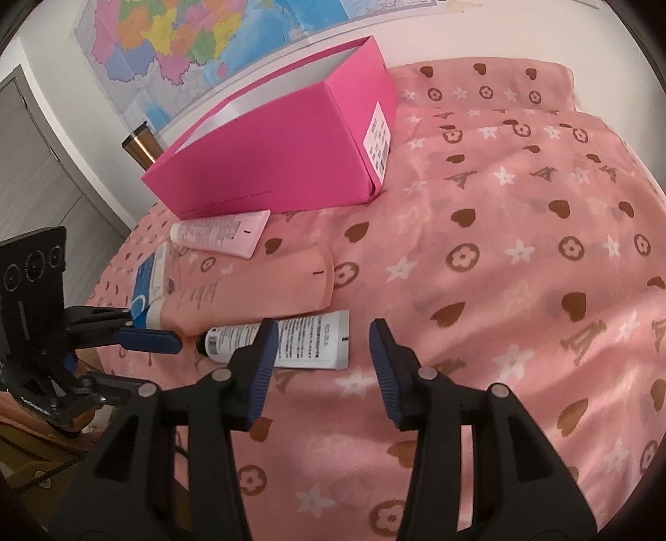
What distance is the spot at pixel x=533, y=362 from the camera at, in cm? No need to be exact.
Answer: 8
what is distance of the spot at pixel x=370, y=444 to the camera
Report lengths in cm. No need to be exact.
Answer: 9
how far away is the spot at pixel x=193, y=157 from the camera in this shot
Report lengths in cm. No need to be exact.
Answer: 21
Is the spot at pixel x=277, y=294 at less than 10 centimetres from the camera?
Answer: No
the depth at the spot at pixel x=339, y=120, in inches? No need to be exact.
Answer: 6
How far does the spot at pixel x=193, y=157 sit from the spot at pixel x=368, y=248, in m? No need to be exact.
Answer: 0.19
